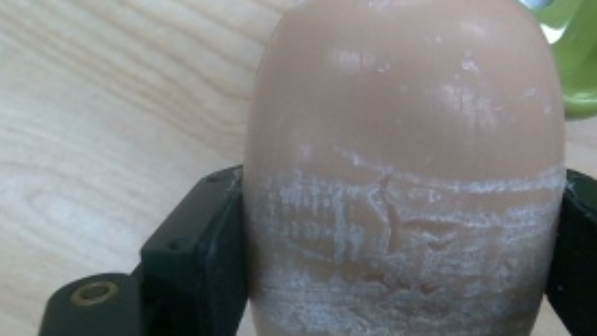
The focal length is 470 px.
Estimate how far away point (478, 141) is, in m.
0.067
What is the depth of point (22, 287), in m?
0.168
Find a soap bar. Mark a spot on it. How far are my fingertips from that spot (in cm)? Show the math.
Where the fingertips would meet: at (403, 211), depth: about 11.2 cm
Soap bar: at (402, 176), depth: about 6.7 cm
Ahead = object depth - fingertip depth = 6.7 - 11.2 = -4.5 cm
Right of the fingertips: about -0.4 cm
Down from the fingertips: about -0.8 cm
Total distance = sqrt(ahead^2 + right^2 + down^2) = sqrt((-4.5)^2 + (-0.4)^2 + (-0.8)^2) = 4.6 cm
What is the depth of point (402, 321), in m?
0.075
